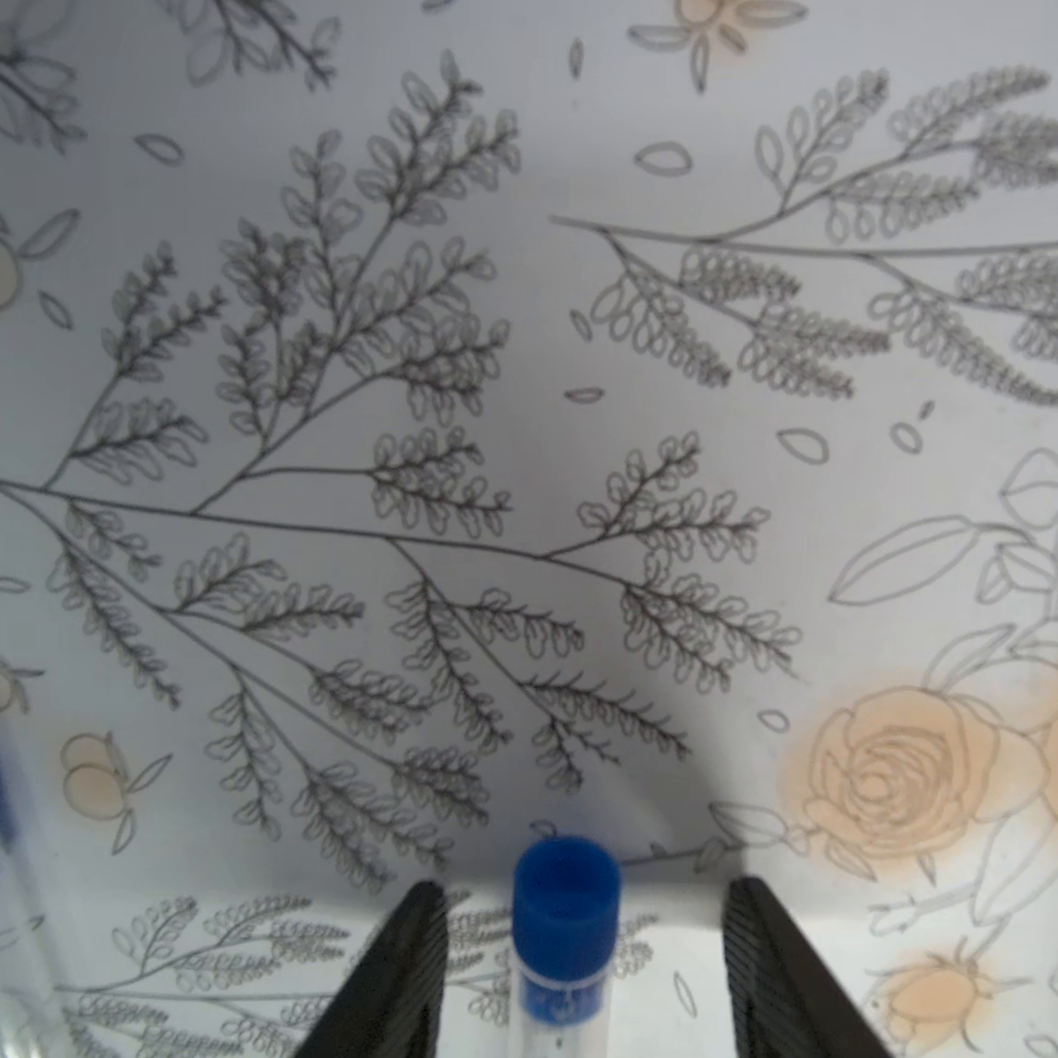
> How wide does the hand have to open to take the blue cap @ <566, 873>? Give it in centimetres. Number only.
1.4
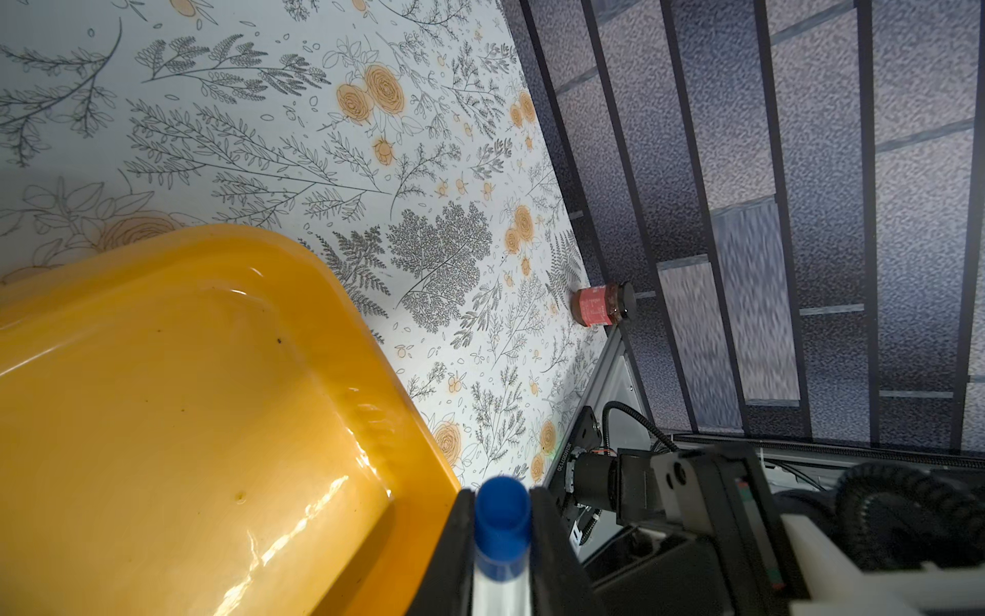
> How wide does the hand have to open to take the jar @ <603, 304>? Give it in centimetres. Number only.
5.3
